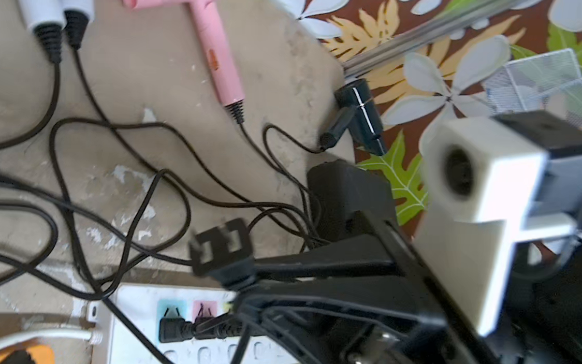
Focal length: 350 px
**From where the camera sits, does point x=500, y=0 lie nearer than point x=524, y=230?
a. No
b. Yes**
a.

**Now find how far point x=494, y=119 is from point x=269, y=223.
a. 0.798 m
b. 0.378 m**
b.

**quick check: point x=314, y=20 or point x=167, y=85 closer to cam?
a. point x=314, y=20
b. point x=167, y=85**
b.

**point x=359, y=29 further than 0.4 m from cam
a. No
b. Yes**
b.

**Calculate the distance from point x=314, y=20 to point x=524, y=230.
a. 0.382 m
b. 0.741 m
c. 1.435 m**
b.

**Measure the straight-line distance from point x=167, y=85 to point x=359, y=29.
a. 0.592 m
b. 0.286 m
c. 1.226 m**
a.

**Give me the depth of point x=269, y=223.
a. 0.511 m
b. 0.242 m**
a.

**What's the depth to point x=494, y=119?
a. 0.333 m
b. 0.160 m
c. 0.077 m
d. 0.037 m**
b.

